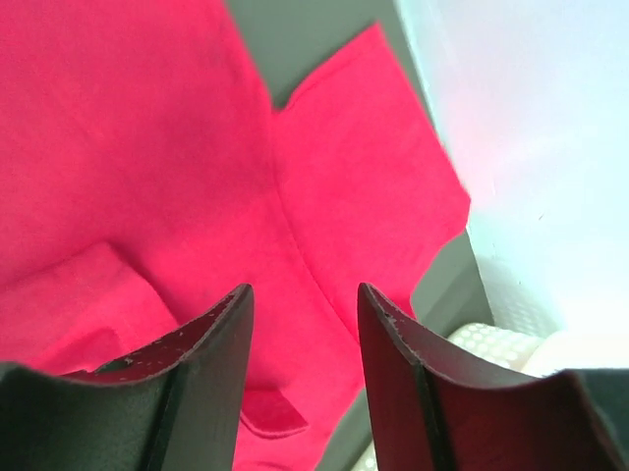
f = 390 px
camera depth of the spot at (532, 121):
23.8 cm
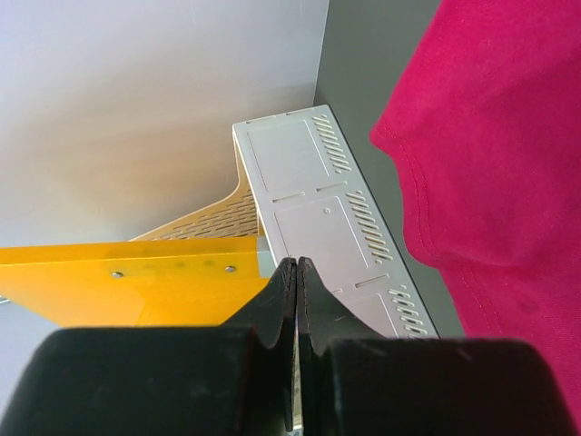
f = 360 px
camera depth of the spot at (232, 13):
25.4 cm
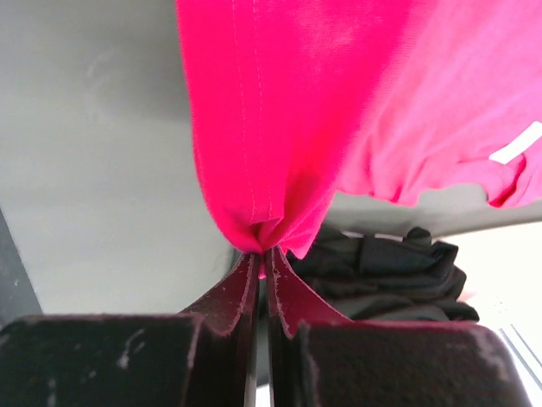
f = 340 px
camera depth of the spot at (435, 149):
25.1 cm
